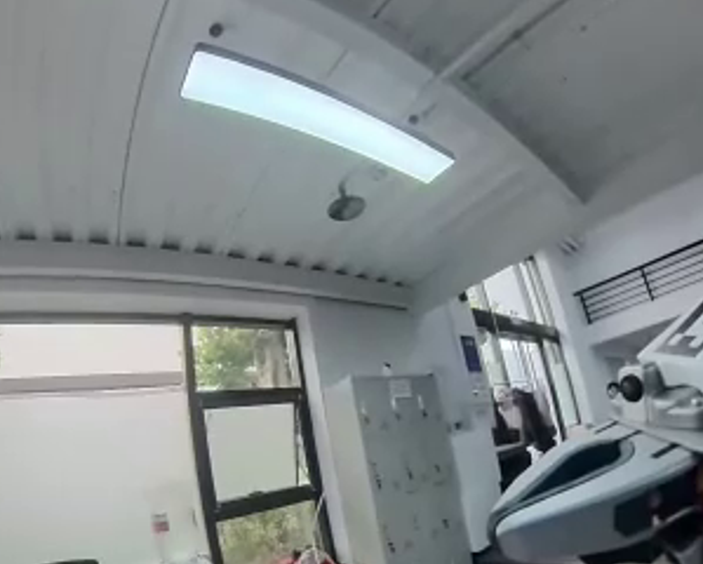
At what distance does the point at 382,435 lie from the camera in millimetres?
2338

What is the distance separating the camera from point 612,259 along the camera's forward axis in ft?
21.71

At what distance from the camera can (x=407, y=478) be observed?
226.4cm

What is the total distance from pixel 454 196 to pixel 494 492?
2493 mm

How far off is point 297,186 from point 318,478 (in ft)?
7.25

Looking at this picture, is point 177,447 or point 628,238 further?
point 628,238

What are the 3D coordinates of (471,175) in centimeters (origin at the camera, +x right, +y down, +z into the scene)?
(78.4, -74.5, 237.5)

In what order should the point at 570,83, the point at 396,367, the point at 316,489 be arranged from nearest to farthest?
1. the point at 570,83
2. the point at 316,489
3. the point at 396,367

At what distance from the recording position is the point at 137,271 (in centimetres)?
230.9

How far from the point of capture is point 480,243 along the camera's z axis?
3.09 meters

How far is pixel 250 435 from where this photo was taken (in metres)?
2.56

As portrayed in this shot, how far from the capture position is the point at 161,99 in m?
1.55

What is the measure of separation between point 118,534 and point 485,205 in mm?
3552

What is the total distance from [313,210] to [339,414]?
1472 mm

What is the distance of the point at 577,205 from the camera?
7.947 ft

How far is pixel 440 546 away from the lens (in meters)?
2.10

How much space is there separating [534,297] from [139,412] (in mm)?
6642

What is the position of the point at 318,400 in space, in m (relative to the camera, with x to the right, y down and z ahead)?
(-0.281, 0.955, 2.769)

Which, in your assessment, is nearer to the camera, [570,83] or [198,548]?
[198,548]

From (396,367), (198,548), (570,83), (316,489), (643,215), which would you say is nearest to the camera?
(198,548)

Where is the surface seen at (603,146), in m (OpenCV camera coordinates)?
(1.656, -1.026, 2.149)

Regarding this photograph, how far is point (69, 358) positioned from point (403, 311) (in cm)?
300.1

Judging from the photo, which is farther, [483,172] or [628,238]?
[628,238]
